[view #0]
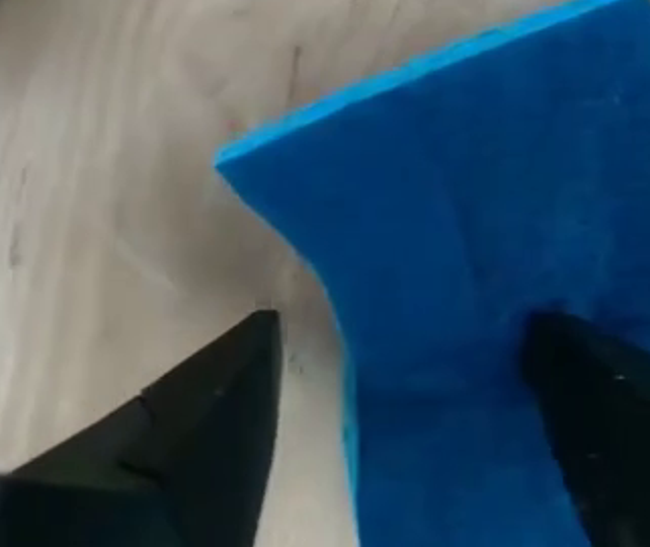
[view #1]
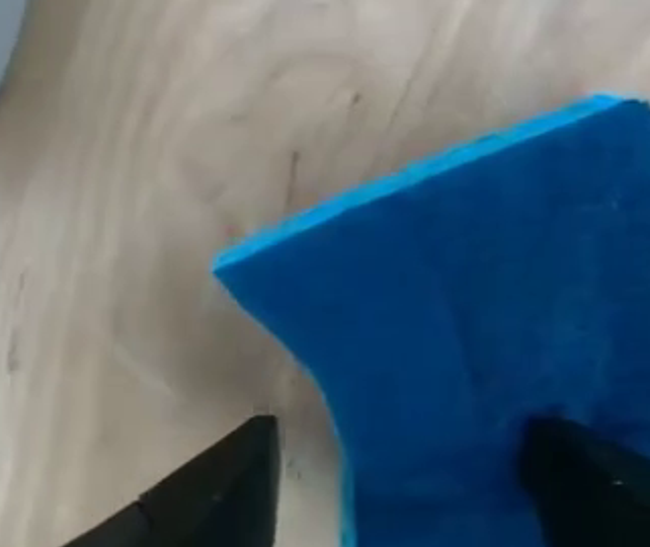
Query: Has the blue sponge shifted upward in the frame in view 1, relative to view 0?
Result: no
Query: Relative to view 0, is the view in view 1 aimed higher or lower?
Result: higher
